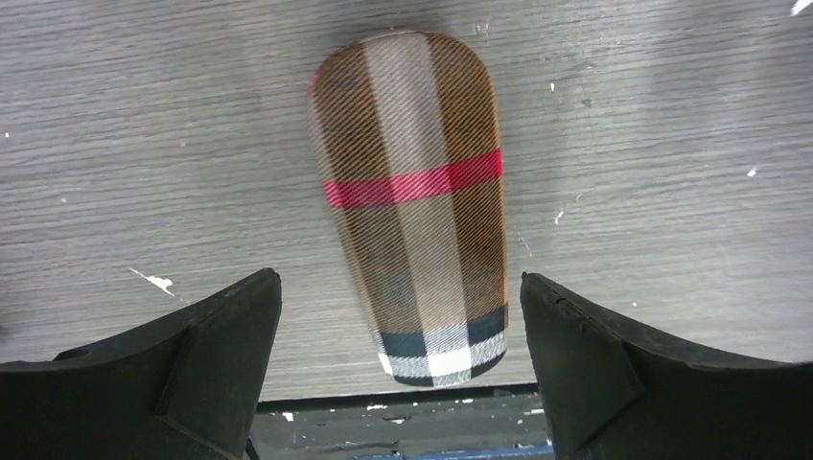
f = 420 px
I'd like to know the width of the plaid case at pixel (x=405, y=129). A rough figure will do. I'd estimate 2 inches.
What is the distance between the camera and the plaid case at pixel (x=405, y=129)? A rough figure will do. Approximately 5 inches.
